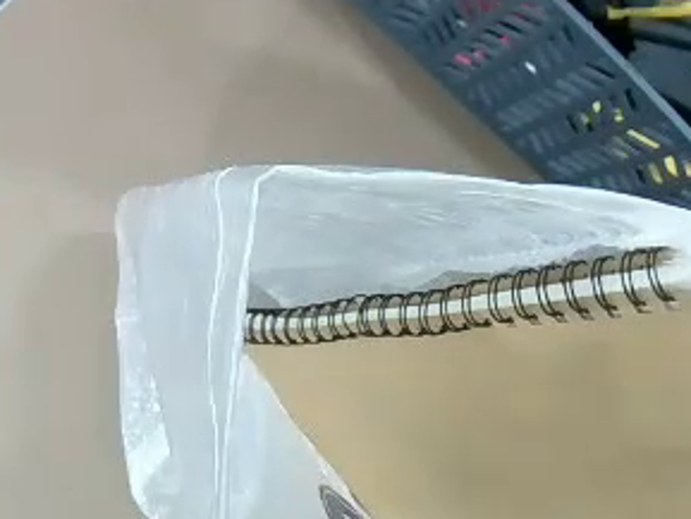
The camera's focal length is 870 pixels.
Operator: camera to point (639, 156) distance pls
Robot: 364 mm
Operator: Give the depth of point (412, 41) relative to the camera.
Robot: 404 mm
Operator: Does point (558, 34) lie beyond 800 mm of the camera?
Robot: nope
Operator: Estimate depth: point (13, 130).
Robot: 366 mm
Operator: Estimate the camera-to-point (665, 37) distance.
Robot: 410 mm
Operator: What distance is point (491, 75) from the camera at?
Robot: 387 mm
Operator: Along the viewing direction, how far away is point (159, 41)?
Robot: 386 mm
